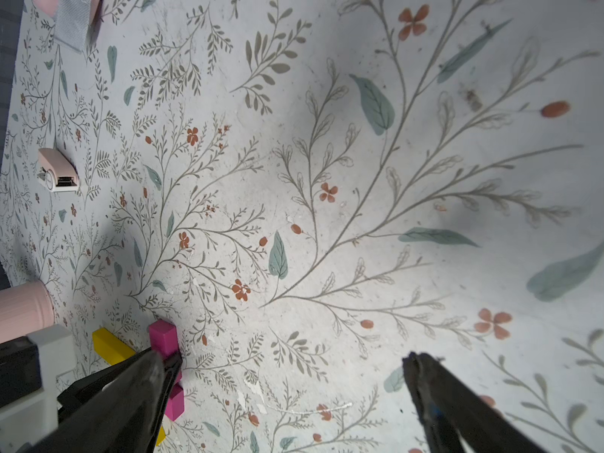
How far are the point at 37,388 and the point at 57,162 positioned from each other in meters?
0.26

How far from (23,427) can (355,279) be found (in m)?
0.24

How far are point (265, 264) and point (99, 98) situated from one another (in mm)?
258

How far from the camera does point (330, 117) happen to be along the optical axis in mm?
149

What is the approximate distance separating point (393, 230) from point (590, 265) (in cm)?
7.7

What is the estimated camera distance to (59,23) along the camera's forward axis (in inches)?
8.68

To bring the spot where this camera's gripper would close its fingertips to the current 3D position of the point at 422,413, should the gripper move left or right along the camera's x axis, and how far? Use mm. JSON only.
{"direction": "right", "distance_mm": 46}

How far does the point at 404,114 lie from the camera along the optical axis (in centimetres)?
13.1

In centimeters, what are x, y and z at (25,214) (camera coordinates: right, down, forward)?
(-51.6, -2.0, 45.0)

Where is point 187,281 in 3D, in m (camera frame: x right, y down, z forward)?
(-0.112, 0.049, 0.243)

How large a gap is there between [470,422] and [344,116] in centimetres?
13.3

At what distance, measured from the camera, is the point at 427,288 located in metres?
0.14

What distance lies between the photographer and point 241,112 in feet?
0.58

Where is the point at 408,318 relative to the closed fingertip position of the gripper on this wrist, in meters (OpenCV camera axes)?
(0.064, -0.001, 0.052)

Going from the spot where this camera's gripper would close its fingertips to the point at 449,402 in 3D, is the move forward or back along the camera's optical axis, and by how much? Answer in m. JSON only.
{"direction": "back", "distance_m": 0.019}

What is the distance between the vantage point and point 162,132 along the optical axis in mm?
223

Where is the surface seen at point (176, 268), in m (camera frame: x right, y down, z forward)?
(-0.125, 0.039, 0.248)

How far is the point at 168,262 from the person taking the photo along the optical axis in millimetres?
254

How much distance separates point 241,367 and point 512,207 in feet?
0.73

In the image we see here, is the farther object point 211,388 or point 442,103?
point 211,388

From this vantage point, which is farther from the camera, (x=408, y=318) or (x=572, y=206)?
(x=408, y=318)

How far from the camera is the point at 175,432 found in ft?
1.01

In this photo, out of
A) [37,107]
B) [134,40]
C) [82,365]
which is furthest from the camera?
[82,365]

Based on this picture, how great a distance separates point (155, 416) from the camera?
3.88 inches

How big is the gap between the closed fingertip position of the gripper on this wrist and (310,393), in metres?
0.12

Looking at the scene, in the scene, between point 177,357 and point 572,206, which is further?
point 177,357

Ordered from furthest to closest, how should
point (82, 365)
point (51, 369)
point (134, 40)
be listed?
1. point (82, 365)
2. point (134, 40)
3. point (51, 369)
